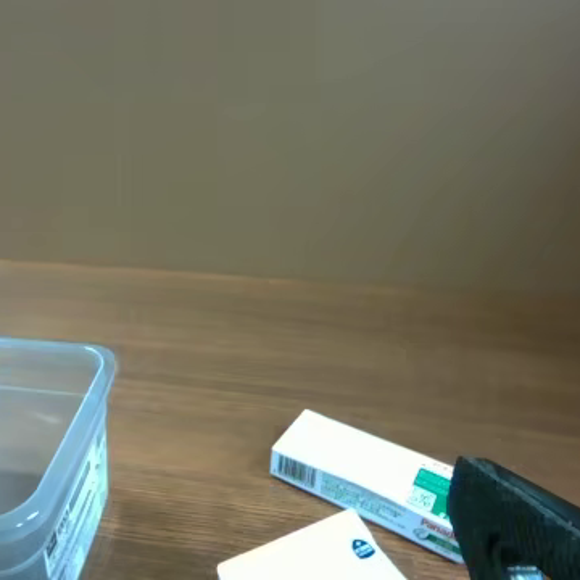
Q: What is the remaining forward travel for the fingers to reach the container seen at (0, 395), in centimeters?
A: The container seen at (0, 395): 18.3 cm.
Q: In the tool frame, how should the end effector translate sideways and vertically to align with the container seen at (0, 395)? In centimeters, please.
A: It's 12.8 cm to the left and 11.6 cm down.
